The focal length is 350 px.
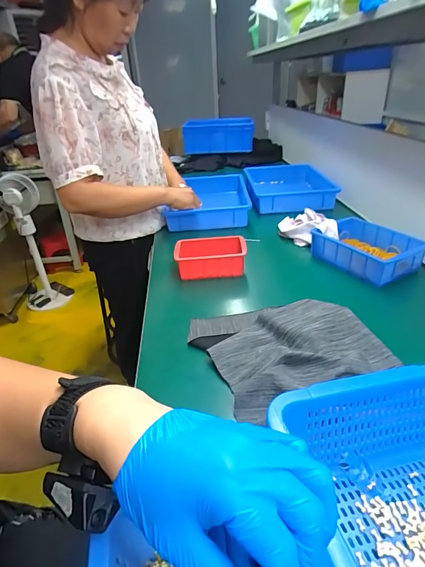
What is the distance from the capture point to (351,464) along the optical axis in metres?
0.364

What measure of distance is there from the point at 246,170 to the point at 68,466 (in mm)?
1194

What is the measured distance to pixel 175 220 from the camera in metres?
0.950

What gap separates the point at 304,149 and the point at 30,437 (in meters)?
1.599

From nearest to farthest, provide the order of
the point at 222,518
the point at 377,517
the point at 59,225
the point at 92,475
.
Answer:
the point at 222,518
the point at 92,475
the point at 377,517
the point at 59,225

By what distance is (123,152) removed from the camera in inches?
34.61

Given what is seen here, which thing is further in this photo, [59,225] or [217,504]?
[59,225]

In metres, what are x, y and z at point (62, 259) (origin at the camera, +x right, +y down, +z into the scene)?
(-1.056, -0.171, 2.442)

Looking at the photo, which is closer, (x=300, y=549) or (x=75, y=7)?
(x=300, y=549)

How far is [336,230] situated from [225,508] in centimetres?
71.4

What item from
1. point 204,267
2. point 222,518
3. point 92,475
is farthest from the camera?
point 204,267

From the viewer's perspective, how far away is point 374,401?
0.354 meters

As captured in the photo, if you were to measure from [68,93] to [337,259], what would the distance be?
67.7 cm

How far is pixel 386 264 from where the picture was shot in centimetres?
63.7

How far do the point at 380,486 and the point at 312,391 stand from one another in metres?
0.119

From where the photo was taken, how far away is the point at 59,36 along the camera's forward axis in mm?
802

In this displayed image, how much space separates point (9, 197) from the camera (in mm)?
1806

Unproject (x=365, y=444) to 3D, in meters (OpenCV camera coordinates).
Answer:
(0.158, 0.167, 0.366)

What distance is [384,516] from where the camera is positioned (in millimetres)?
320

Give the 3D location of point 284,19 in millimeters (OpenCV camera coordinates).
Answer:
(235, -873, 1187)

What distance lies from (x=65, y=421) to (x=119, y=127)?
2.564ft

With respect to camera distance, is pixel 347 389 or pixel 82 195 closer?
pixel 347 389

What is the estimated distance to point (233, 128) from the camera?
1580 mm
